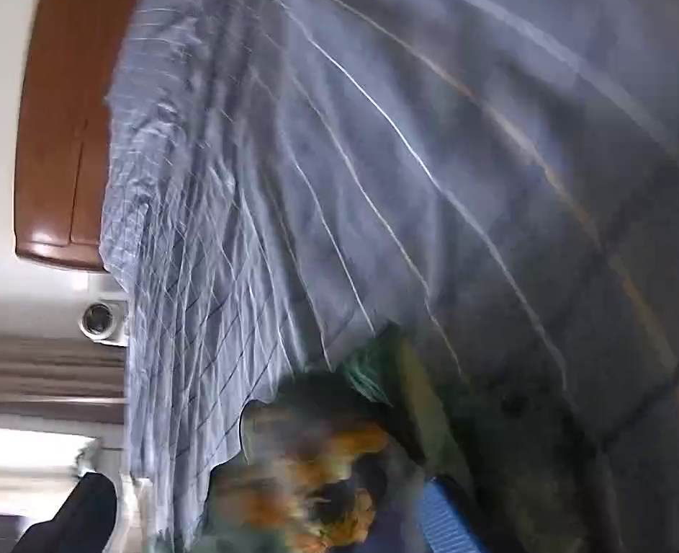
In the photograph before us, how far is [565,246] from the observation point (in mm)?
150

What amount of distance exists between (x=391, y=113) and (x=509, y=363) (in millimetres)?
171

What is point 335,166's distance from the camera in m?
0.326

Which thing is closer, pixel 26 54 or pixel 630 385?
pixel 630 385

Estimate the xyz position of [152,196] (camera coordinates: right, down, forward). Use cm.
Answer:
(-57.9, -27.1, 130.7)

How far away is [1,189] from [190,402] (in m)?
1.739

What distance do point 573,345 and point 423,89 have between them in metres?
0.164

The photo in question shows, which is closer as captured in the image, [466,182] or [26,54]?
[466,182]

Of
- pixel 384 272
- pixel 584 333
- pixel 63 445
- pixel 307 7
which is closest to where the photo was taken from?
pixel 584 333

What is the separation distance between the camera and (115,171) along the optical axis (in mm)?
1398

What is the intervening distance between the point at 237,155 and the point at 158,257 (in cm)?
63.3

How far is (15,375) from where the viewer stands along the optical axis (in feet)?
6.567

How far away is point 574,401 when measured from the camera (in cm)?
13.4

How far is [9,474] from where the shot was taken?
216.9 cm

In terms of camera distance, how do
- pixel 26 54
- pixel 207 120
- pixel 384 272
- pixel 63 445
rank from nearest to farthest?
pixel 384 272 < pixel 207 120 < pixel 26 54 < pixel 63 445

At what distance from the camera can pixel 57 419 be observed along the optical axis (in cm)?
207.7

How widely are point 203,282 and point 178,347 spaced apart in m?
0.147

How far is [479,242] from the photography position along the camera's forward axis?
0.617ft

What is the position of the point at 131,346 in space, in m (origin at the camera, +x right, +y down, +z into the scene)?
(-0.664, 0.212, 1.297)

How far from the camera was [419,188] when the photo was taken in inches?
9.24

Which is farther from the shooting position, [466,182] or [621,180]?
[466,182]

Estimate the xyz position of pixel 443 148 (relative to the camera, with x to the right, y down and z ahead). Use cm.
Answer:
(5.5, -6.7, 22.0)

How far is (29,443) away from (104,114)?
198.4 cm
